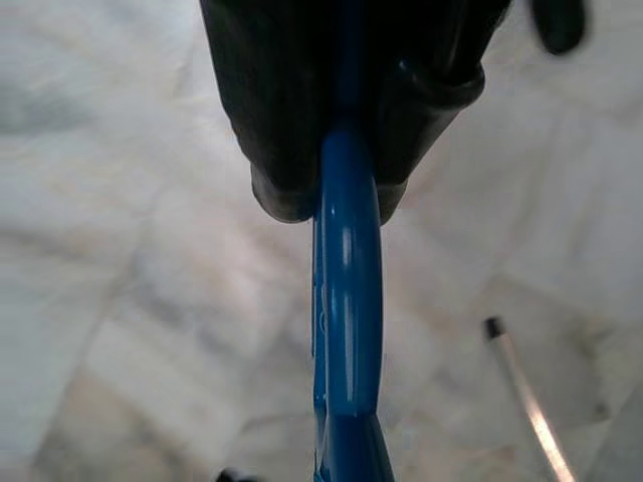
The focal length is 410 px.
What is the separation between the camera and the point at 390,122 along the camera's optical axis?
67 mm

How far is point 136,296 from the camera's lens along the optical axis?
2.411ft

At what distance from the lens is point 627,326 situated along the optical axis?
846 mm

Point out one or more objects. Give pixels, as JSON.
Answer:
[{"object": "blue hanger", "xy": [348, 302]}]

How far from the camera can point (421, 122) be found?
0.066 meters

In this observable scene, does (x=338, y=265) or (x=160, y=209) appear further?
(x=160, y=209)

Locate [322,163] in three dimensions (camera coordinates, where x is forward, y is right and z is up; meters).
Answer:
(0.066, 0.000, 0.012)

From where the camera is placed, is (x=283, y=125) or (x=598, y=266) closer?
(x=283, y=125)

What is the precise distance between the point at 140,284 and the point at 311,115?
0.750 metres

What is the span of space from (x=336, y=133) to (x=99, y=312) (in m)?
0.824

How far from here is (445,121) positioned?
6.8 cm

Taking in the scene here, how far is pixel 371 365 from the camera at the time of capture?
6.3 cm

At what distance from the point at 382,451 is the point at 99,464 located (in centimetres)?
100.7

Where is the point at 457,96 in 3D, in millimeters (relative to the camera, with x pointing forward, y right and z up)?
(64, 21, 22)

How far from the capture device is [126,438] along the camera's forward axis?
2.711 feet

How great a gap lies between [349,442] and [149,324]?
771 millimetres

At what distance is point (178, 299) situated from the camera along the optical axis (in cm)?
73.1
